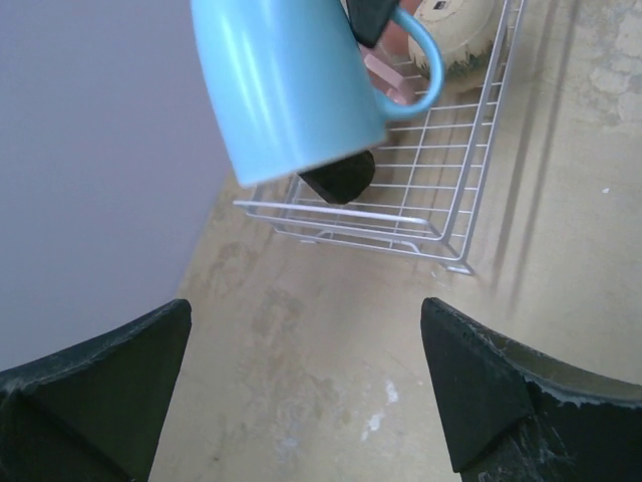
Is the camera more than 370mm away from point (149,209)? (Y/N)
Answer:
Y.
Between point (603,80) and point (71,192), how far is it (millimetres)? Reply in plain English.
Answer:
About 695mm.
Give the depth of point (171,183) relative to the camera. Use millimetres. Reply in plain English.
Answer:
676mm.
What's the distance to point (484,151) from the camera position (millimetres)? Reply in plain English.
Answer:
I'd say 463mm.
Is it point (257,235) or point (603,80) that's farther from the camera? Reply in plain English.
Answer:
It's point (257,235).
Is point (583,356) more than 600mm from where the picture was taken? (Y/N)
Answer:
N.
